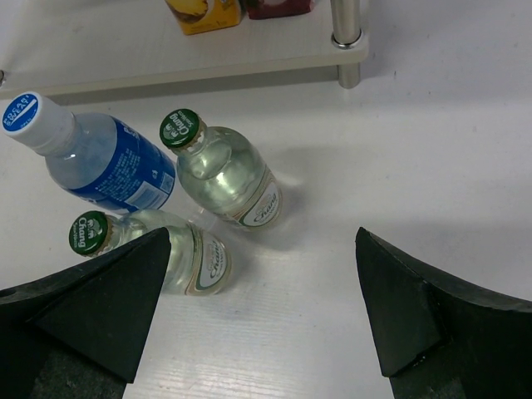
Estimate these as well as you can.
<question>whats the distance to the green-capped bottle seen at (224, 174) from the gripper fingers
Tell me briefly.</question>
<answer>Looks like 89 mm.</answer>
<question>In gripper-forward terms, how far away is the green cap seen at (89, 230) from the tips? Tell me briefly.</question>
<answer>Approx. 25 mm.</answer>
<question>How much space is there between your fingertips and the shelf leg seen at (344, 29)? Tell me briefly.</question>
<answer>About 234 mm straight-line.</answer>
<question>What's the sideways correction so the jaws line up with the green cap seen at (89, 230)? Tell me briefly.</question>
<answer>It comes to 103 mm to the left.</answer>
